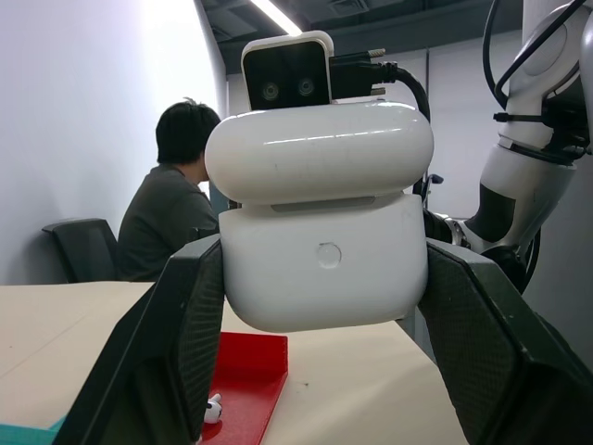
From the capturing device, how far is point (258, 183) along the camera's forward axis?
81 millimetres

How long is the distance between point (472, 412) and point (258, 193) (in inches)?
2.43

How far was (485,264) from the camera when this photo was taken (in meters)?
0.075

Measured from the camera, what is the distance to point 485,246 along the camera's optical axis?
331mm

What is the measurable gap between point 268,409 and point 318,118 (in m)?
0.313

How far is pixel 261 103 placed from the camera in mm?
185

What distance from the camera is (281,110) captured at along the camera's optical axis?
0.085 m

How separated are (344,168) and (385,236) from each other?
0.066 ft

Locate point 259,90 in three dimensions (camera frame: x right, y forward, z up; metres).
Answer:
(-0.017, 0.182, 0.067)

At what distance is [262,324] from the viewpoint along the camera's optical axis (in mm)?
91

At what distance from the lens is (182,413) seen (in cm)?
6.5

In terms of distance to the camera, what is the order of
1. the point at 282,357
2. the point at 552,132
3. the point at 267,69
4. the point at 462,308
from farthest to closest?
the point at 282,357, the point at 552,132, the point at 267,69, the point at 462,308

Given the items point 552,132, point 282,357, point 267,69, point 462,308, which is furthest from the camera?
point 282,357

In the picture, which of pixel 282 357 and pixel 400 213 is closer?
pixel 400 213

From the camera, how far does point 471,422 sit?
68mm

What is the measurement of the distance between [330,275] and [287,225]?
0.016m

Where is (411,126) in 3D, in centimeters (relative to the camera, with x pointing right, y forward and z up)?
(2.6, 8.1, 2.2)

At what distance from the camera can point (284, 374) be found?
385mm

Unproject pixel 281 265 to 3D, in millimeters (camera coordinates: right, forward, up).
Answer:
(-3, 87, -10)

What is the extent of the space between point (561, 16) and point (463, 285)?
28.6 centimetres

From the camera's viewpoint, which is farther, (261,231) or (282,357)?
(282,357)

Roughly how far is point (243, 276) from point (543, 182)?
11.77 inches

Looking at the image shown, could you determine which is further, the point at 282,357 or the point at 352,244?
the point at 282,357
